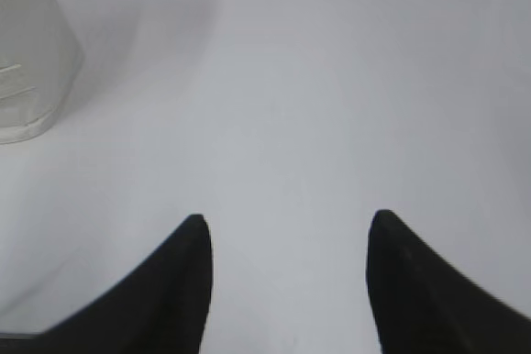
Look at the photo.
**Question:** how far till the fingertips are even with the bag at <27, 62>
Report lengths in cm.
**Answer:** 25.8 cm

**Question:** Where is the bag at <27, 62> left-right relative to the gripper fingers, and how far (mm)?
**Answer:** Left 201 mm

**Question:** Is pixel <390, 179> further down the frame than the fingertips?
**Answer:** No

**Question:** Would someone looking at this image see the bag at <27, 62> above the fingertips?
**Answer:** Yes

